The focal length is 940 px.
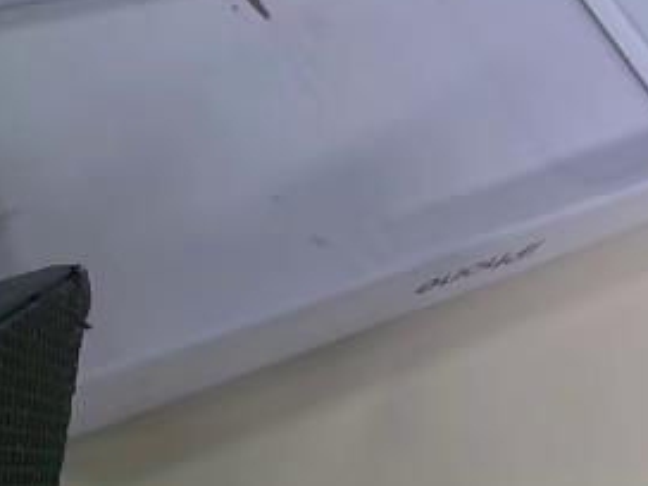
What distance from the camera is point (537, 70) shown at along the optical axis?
232 mm

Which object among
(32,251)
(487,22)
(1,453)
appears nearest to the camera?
(1,453)

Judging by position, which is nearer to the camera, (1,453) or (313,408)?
(1,453)

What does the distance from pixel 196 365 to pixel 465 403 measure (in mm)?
53

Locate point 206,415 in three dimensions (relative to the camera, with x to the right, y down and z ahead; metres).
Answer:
(-0.021, 0.031, 0.167)

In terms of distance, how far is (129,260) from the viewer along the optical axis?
0.582 feet

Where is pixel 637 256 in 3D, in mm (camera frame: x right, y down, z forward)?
(69, 3, 208)

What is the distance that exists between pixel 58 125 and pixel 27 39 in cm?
2.4

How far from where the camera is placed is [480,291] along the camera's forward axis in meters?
0.194

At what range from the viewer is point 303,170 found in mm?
199

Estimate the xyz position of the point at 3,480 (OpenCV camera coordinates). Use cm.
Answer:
(-2.6, 1.9, 7.6)

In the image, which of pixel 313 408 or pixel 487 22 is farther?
pixel 487 22

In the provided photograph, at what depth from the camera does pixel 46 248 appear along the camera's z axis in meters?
0.174

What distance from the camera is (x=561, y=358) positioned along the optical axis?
18.9 cm

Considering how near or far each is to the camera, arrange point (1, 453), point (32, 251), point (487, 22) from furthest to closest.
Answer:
1. point (487, 22)
2. point (32, 251)
3. point (1, 453)

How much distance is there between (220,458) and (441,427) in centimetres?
4.2

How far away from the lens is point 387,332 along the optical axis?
0.184 m

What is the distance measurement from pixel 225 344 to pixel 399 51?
96mm

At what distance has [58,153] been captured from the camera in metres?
0.186

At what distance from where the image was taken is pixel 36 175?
0.598ft
